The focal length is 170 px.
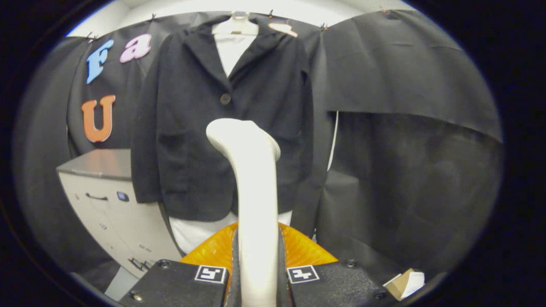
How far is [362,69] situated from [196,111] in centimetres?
73.6

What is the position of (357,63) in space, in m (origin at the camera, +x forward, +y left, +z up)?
(0.610, -0.422, 0.504)

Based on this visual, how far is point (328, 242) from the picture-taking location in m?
0.97

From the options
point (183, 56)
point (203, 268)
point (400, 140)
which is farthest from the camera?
point (400, 140)

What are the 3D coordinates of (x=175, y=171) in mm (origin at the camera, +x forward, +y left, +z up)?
(317, 215, -46)

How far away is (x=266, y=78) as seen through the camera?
364 mm

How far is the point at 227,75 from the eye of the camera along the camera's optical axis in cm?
33.4

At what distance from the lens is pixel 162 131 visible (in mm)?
297

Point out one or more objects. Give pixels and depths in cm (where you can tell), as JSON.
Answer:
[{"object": "garment steamer", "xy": [251, 176]}, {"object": "white hanger", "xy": [236, 25]}, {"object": "small cardboard box", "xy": [405, 283]}, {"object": "pale cabinet", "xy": [108, 202]}, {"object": "dark jacket", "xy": [195, 125], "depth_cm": 32.3}, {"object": "white shirt", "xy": [234, 53], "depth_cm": 32.8}]

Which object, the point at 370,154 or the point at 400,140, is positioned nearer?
the point at 400,140

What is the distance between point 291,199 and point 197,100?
0.37 metres

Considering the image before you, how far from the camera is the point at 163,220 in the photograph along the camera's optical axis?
1.195 ft

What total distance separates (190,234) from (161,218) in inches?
4.48

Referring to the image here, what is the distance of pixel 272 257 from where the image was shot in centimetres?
8.5

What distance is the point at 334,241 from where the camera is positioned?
0.93 metres

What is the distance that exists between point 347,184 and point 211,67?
0.93 meters

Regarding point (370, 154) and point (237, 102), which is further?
point (370, 154)

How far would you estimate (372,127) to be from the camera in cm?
67.0
